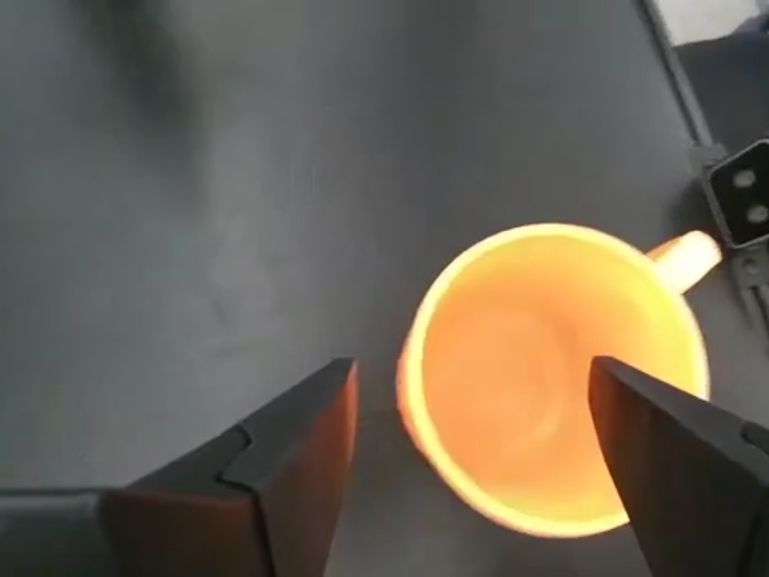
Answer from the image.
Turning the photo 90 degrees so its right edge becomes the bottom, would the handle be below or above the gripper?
Below.
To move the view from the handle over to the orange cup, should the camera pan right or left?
Left.
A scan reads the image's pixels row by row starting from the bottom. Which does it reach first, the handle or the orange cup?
The orange cup.
